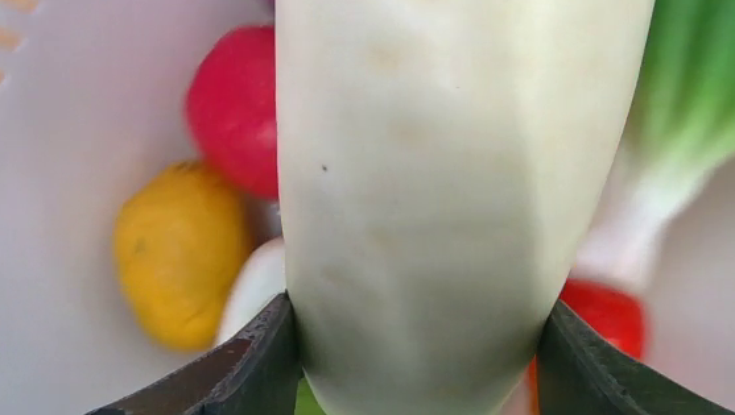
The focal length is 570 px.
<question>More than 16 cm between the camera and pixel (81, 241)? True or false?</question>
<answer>true</answer>
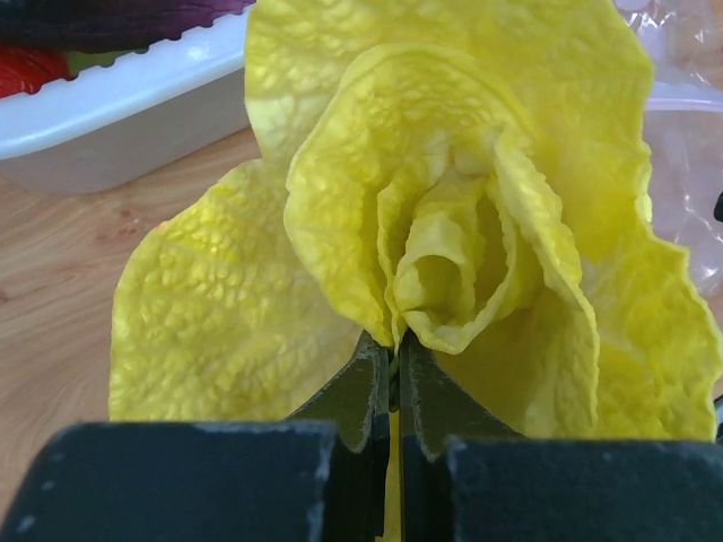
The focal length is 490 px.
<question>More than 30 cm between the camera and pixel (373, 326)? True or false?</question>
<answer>false</answer>
